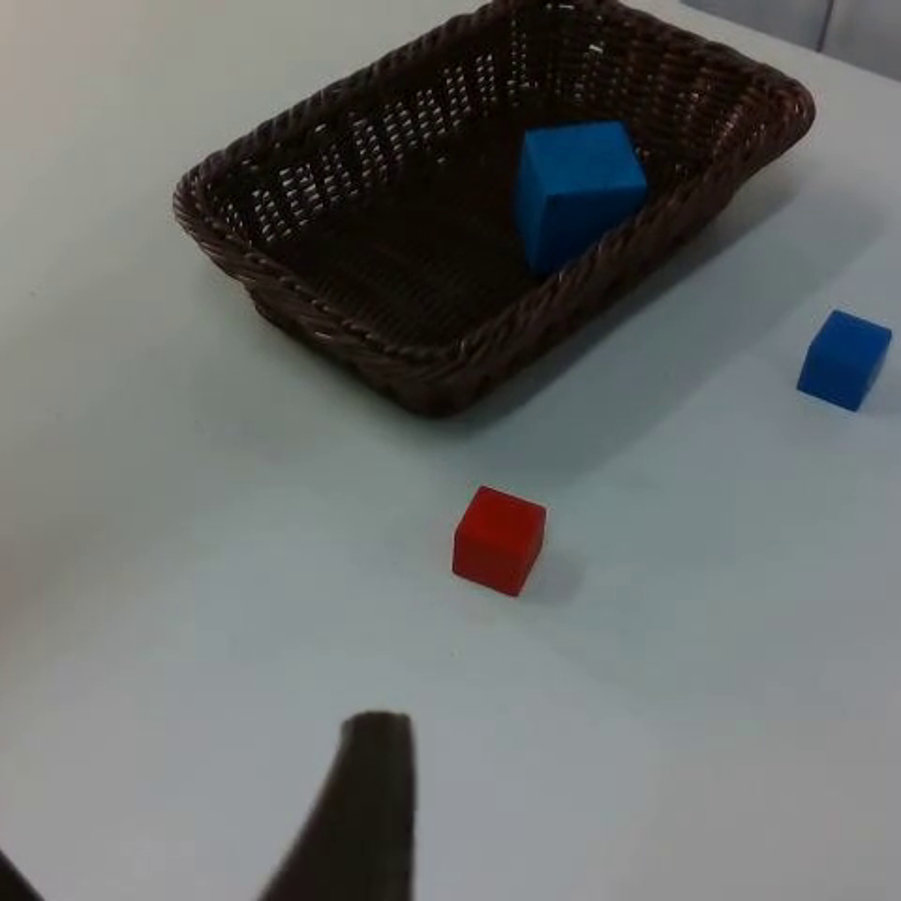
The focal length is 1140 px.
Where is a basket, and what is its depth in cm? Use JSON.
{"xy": [355, 338], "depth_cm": 48.9}
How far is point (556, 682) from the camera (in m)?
0.446
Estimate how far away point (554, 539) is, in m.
0.492
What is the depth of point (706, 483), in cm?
51.0
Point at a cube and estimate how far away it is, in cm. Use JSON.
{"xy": [580, 188], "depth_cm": 54.4}
